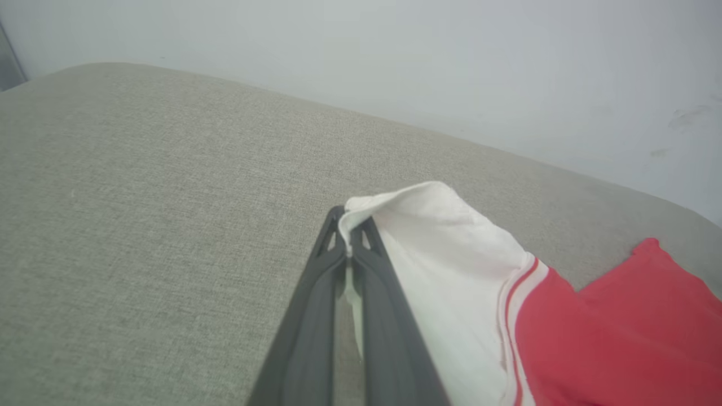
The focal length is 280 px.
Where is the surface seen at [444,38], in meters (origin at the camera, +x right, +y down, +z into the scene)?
(0.158, -0.284, 0.493)

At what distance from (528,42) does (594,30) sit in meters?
0.117

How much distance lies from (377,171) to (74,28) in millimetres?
692

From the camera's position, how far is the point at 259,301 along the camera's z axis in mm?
162

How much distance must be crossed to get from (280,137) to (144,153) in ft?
0.393

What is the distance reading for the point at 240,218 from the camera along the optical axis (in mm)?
200

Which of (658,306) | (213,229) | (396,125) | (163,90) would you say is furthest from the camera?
(396,125)

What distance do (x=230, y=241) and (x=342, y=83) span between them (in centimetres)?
45.4

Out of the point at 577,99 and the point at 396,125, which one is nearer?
the point at 396,125

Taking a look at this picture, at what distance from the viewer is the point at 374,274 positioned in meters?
0.075

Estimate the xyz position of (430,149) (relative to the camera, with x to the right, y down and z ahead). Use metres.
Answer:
(0.094, -0.059, 0.355)

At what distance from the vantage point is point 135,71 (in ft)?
1.140

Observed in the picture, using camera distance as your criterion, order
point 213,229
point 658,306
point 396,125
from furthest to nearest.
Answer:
1. point 396,125
2. point 658,306
3. point 213,229

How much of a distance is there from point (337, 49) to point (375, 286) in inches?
21.06

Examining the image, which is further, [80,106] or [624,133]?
[624,133]

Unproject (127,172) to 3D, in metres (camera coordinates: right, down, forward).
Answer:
(-0.179, -0.017, 0.208)

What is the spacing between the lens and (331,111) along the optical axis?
0.384m

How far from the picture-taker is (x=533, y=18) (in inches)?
18.24

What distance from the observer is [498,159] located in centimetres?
38.1

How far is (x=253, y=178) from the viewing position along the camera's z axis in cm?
23.3

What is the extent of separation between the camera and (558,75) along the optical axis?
52.2 cm

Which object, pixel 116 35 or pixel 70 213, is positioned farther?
pixel 116 35

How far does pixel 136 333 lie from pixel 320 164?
0.183 metres
